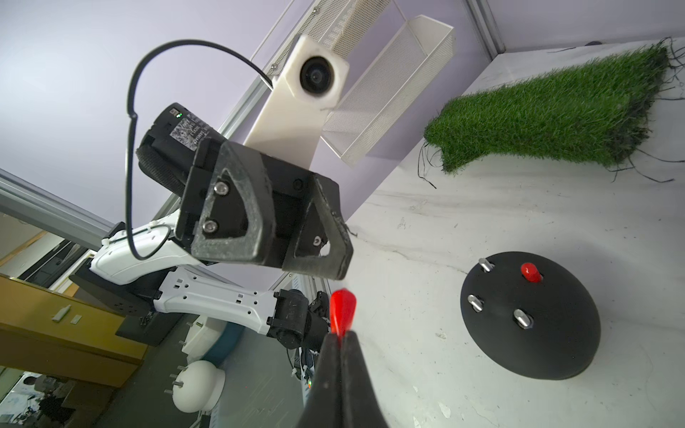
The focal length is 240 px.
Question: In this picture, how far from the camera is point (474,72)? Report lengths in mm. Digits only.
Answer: 682

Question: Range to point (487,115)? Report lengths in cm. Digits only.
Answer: 44.8

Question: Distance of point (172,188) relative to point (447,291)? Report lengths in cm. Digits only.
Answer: 40.4

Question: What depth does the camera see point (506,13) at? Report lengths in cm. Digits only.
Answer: 57.1

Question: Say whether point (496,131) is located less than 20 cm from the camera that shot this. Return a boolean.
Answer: False

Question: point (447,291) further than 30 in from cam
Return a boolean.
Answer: False

